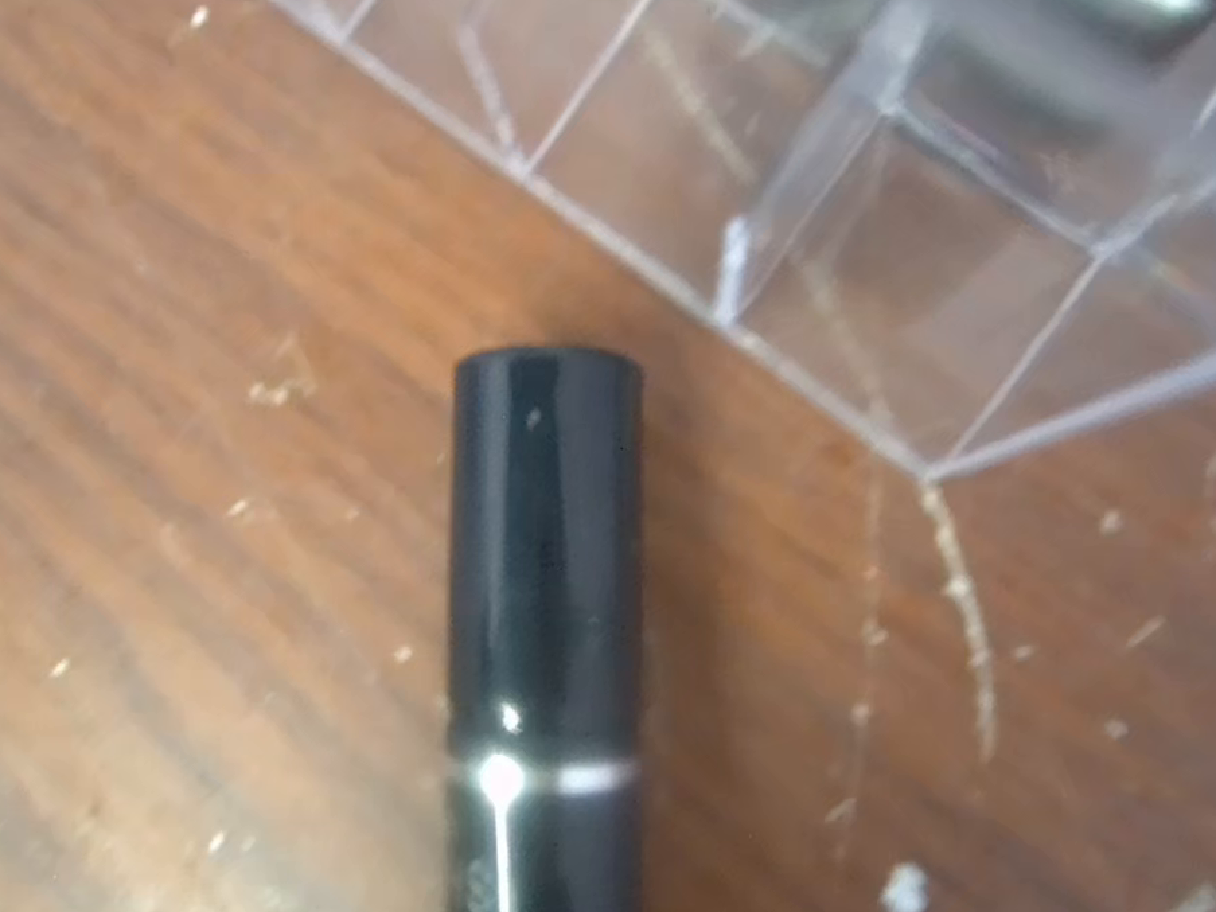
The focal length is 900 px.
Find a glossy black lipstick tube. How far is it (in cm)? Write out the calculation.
Location: (544, 414)
Edges: (450, 781), (637, 782)
Apparent size = sqrt((637 - 450)^2 + (782 - 781)^2) = 187 px
True size: about 1.9 cm
Distance from the camera = focal length * true size / apparent size = 900 * 1.9 / 187 = 9.1 cm
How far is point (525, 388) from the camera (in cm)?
9.5
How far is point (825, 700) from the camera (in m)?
0.103
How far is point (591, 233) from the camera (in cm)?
11.4
